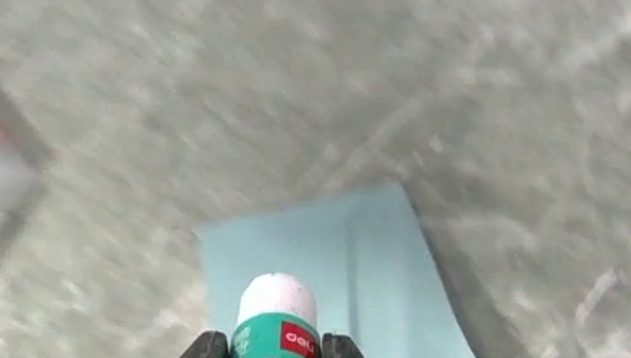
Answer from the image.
Taking depth into account, pixel (356, 125) and pixel (364, 179) are 2.8 centimetres apart.
The distance from pixel (240, 232) to pixel (374, 182) is 8.4 centimetres.
Looking through the camera, pixel (240, 232) is about 39.5 centimetres away.
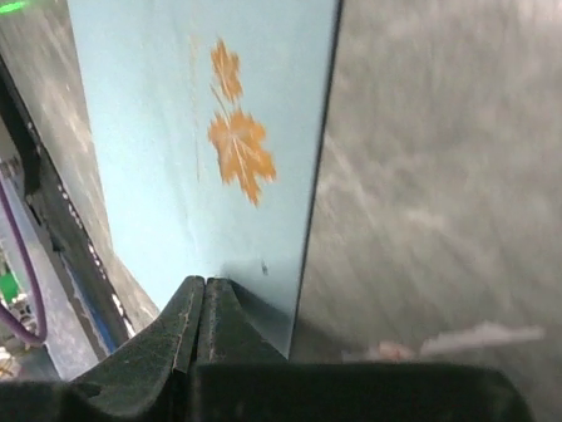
Taking depth into account, pixel (201, 333) and pixel (392, 99) are 5.3 centimetres apart.
The distance from pixel (360, 343) to pixel (161, 39) is 8.1 centimetres.
Looking through the camera, pixel (359, 171) is about 9.1 centimetres away.
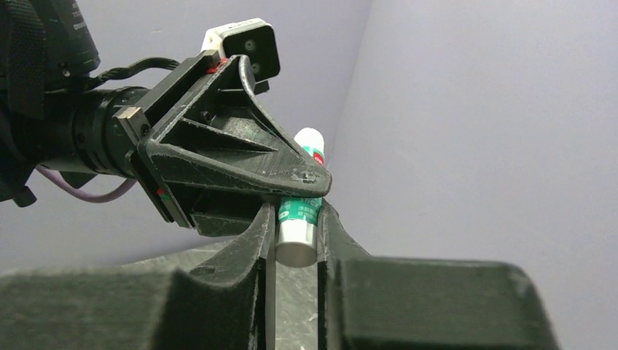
Taking depth into account, pixel (29, 202) and pixel (141, 125) are 12.2 centimetres apart.
The distance from pixel (5, 107) to pixel (545, 161) is 63.4 centimetres.
Looking through the camera, pixel (5, 107) is about 18.4 centimetres away.
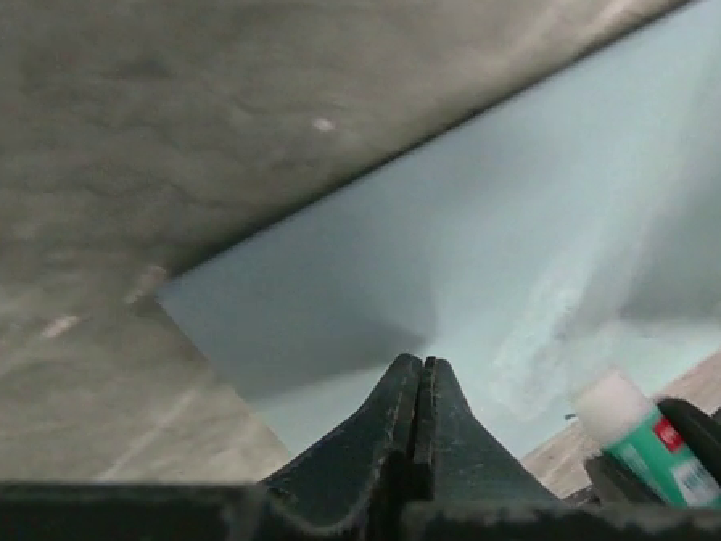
Taking depth into account, pixel (12, 137) and pixel (145, 110) are 1.4 centimetres apart.
The distance from pixel (237, 13) to pixel (679, 287) is 18.7 centimetres.
Looking through the camera, pixel (671, 472) is about 16.5 centimetres away.
